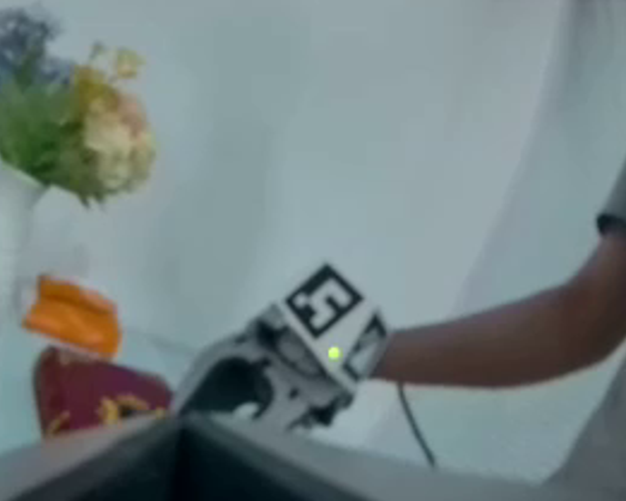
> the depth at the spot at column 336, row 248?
934 mm
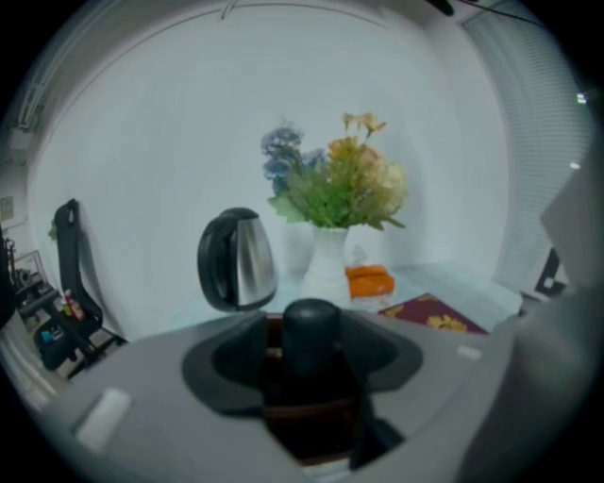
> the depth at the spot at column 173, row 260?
437 mm
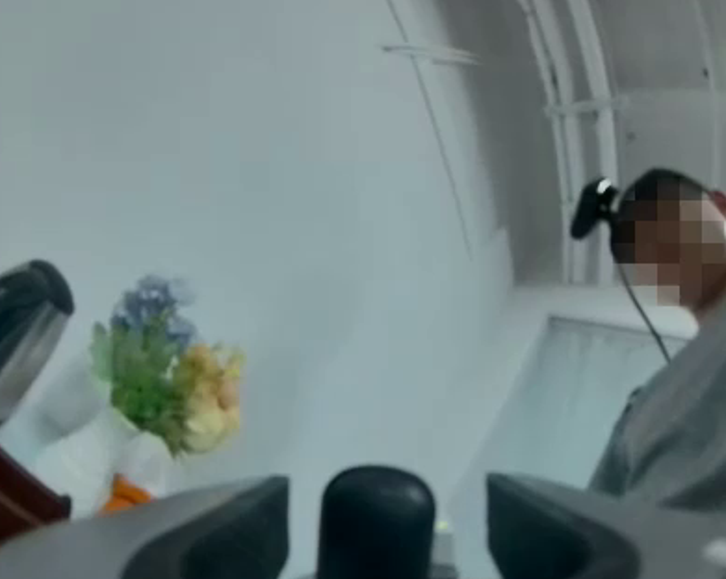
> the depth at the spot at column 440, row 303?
1090 mm
